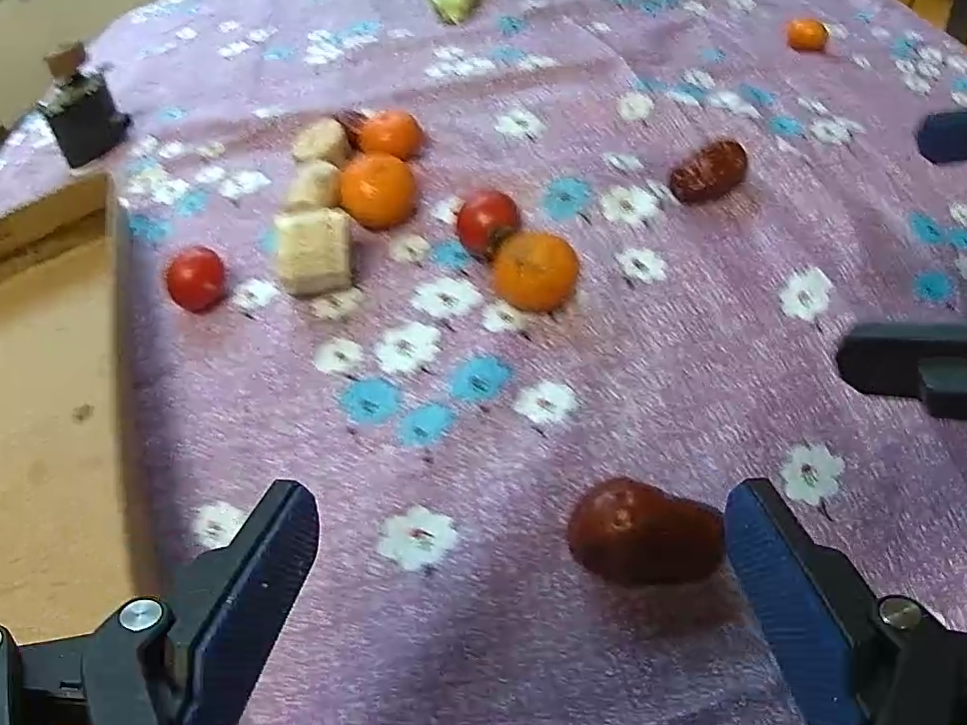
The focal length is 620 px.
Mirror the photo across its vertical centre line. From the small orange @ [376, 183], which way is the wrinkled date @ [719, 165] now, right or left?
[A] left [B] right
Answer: A
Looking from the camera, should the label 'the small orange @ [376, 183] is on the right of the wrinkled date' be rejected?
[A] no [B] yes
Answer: B
